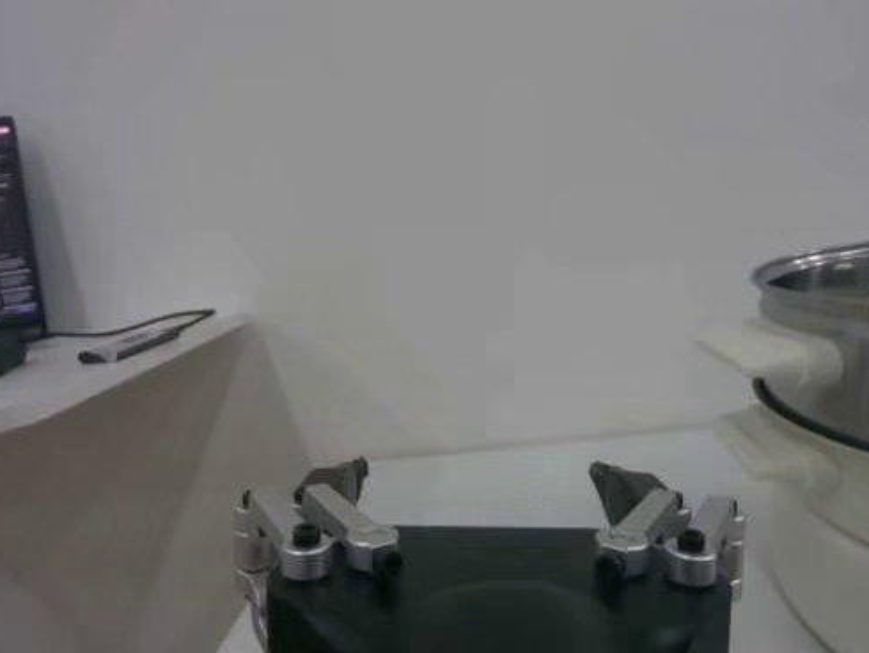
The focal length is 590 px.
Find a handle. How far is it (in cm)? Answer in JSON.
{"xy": [786, 357], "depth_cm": 30.3}
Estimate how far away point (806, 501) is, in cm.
34.3
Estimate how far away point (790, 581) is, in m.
0.377
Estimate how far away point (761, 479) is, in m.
0.326
